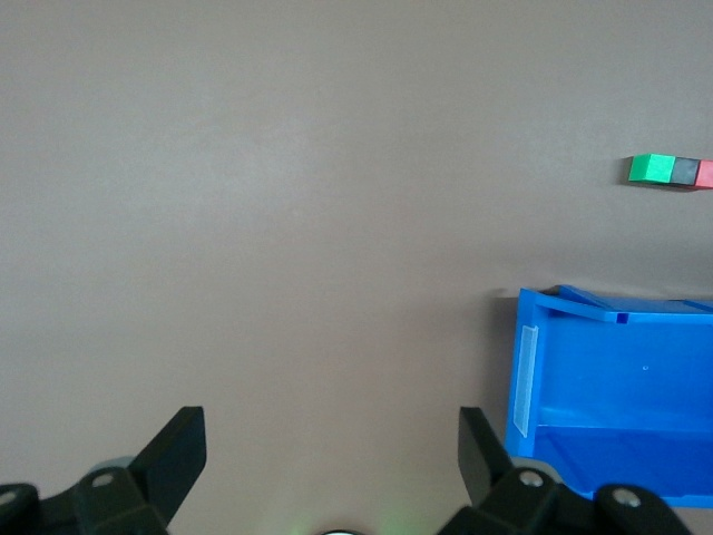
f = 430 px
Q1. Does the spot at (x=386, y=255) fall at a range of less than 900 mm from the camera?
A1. yes

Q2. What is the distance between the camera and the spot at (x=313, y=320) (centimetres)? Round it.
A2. about 64 cm

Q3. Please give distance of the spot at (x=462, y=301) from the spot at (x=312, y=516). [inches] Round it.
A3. about 17 in

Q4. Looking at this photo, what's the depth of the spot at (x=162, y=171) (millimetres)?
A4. about 613 mm

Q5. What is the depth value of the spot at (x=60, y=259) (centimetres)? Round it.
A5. about 64 cm

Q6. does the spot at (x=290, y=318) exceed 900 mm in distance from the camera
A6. no

